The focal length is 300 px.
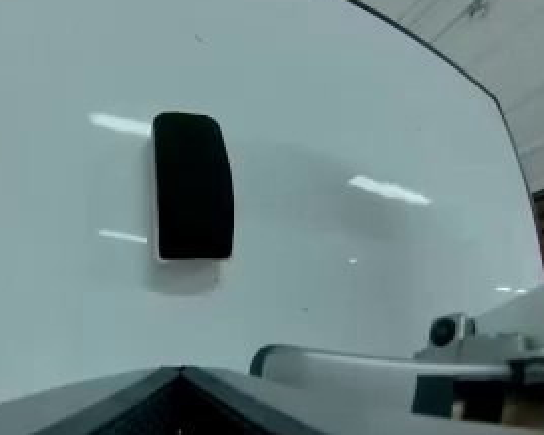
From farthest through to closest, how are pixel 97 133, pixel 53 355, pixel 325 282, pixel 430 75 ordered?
pixel 430 75, pixel 325 282, pixel 97 133, pixel 53 355

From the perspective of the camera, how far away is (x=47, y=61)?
0.203m

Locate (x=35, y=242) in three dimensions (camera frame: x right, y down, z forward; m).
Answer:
(-0.161, 0.017, 0.166)

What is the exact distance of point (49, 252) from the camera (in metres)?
0.170

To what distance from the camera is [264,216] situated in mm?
275

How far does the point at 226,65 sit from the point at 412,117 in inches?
12.73

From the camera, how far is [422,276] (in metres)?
0.374

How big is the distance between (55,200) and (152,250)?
0.082 metres

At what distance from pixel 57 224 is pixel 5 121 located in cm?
10.0

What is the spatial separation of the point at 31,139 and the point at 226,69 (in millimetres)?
209

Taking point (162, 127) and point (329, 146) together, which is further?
point (329, 146)

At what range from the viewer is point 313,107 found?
1.168 feet

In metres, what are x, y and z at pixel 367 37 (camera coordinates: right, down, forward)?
(0.179, -0.308, 0.502)

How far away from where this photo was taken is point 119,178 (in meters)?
0.213

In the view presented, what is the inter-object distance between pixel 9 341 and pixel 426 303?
424 millimetres

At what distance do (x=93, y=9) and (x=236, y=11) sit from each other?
0.587ft

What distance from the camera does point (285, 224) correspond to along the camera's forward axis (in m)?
0.284

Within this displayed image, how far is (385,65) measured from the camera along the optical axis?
1.638 ft

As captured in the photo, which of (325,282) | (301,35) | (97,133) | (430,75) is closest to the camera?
(97,133)

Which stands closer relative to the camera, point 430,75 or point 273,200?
point 273,200

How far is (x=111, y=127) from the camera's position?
221mm

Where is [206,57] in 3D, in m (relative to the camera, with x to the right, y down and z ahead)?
(-0.062, -0.171, 0.297)

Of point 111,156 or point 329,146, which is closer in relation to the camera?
point 111,156
